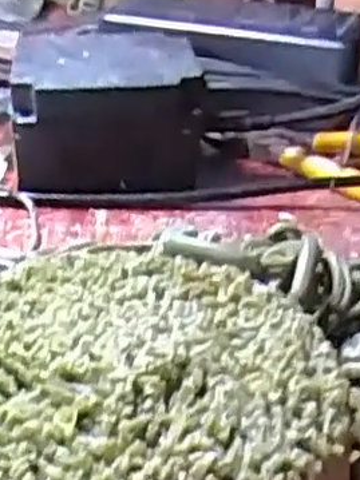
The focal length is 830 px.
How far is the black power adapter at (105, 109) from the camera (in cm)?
36.6
